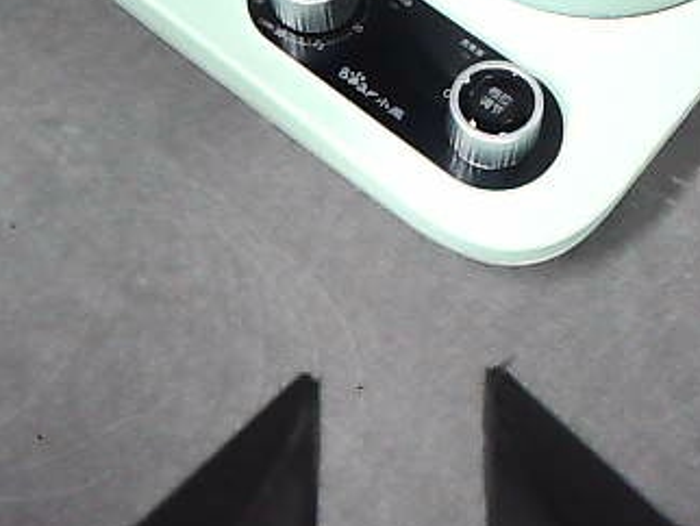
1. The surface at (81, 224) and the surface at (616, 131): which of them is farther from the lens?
surface at (81, 224)
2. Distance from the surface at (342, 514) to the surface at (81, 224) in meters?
0.154
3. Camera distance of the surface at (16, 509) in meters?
0.366
